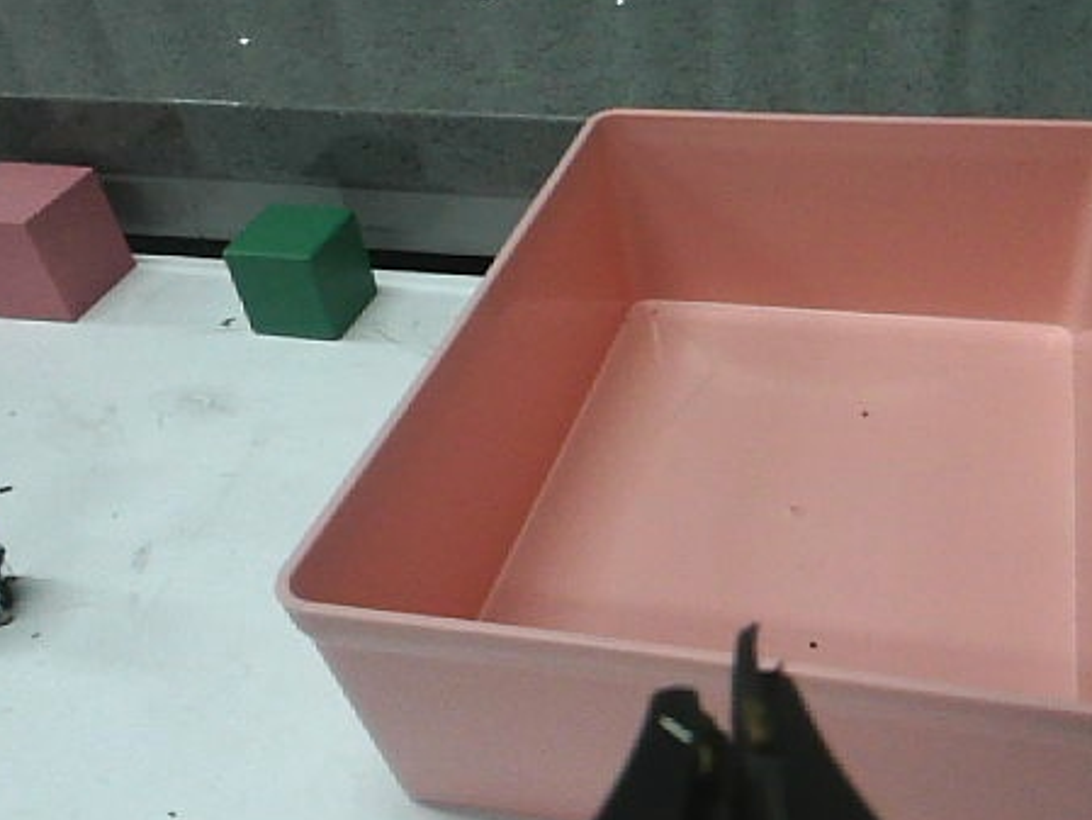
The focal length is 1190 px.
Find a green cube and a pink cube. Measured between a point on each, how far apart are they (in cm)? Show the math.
Green cube: at (300, 268), depth ≈ 58.8 cm
Pink cube: at (35, 244), depth ≈ 61.5 cm
Gap across the image ≈ 14.4 cm
Depth gap = 61.5 − 58.8 = 2.7 cm
Straight-line distance = √(gap across the image² + depth gap²) = √(14.4² + 2.7²) = 14.7 cm
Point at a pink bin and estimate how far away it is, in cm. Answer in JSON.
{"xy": [796, 373], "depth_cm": 56.1}
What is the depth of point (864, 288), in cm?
58.5
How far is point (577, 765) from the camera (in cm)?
35.5
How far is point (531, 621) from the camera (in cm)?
45.1
